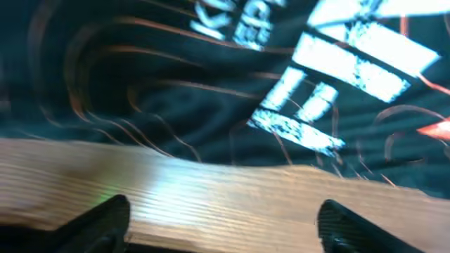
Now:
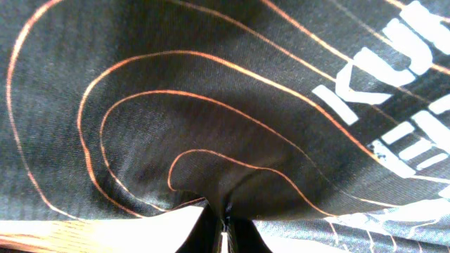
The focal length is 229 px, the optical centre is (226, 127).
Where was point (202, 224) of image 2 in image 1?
on the gripper
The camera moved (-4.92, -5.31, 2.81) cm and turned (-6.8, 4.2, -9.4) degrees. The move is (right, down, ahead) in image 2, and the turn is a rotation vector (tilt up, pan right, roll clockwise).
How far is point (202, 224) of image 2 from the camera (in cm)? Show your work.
In image 1: it moves with the camera, so can't triangulate
Depth ≈ 6.8 cm
